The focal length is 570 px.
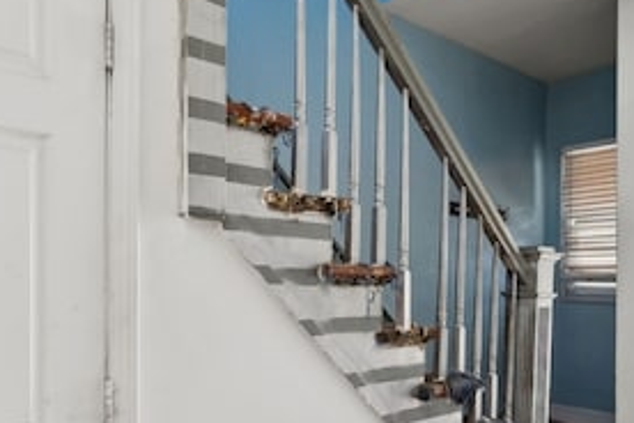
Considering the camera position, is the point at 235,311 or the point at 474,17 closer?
the point at 235,311

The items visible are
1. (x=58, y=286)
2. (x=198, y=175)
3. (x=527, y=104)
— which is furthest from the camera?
(x=527, y=104)

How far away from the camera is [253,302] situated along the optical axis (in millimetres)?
1476

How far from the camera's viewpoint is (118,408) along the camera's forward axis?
47.1 inches

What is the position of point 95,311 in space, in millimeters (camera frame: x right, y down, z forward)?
(-502, 230, 1205)

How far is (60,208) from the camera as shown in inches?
46.3

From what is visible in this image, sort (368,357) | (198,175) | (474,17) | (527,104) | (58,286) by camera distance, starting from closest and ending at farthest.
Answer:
(58,286) < (198,175) < (368,357) < (474,17) < (527,104)

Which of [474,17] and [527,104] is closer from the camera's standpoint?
[474,17]

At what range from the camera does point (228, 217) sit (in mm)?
1494

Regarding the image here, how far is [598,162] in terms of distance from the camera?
16.3ft

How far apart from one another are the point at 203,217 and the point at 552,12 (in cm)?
340

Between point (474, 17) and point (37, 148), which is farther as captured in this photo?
point (474, 17)

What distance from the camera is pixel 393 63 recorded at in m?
2.01

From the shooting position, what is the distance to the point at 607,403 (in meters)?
4.49

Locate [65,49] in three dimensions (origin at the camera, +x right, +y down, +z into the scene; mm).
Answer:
(-553, -342, 1224)

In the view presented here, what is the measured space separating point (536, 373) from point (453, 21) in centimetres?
268

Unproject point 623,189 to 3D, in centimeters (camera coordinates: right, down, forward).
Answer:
(162, -8, 327)

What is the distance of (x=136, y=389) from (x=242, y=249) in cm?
46

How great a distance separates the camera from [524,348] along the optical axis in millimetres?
2285

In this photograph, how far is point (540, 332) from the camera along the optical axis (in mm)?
2289

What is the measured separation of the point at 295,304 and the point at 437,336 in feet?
2.23

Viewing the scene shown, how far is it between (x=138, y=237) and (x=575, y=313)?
14.3 feet

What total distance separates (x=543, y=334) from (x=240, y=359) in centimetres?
140
